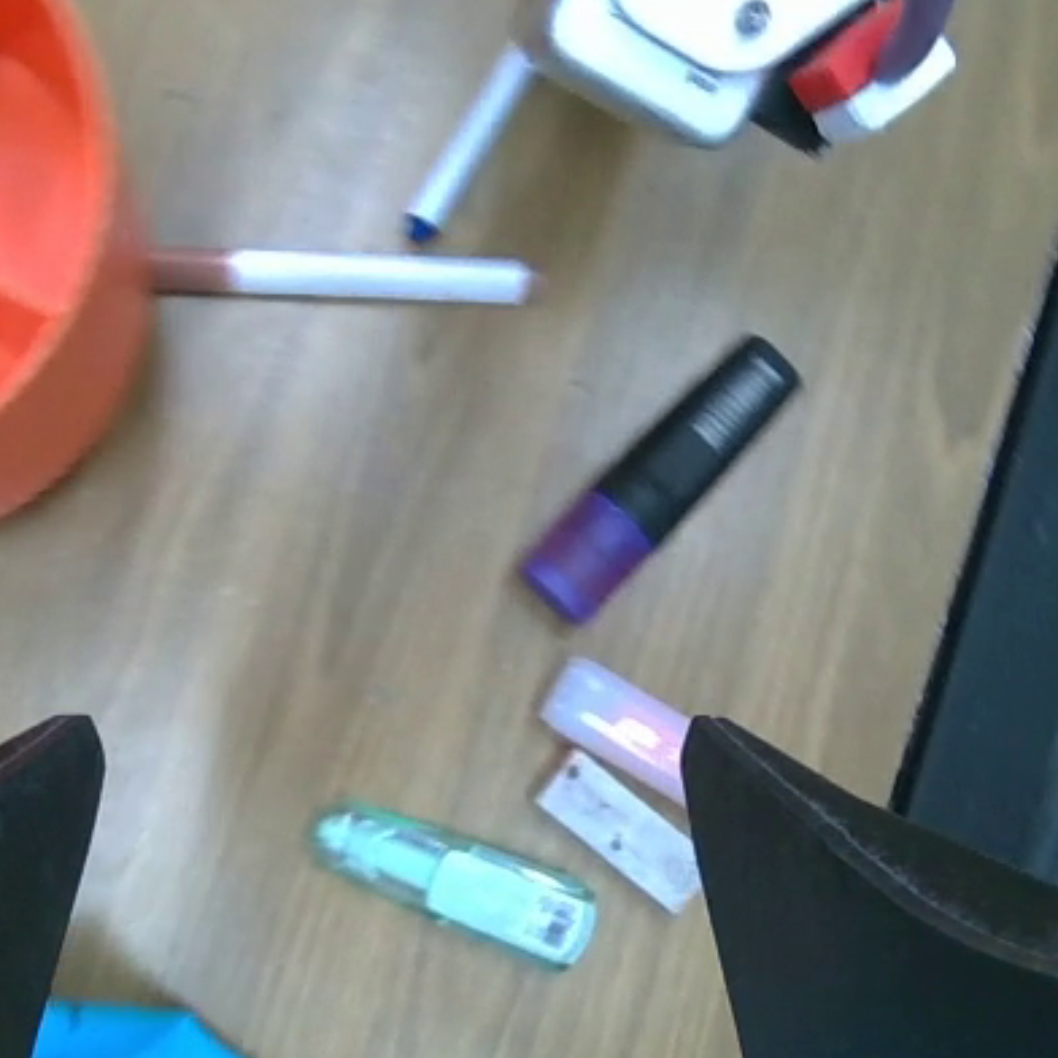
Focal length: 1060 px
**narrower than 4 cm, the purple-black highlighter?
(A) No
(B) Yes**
(B)

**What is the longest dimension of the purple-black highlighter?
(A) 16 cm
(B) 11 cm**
(B)

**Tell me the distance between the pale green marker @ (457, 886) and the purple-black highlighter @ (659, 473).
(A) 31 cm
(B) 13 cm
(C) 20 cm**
(B)

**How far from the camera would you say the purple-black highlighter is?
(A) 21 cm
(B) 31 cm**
(B)

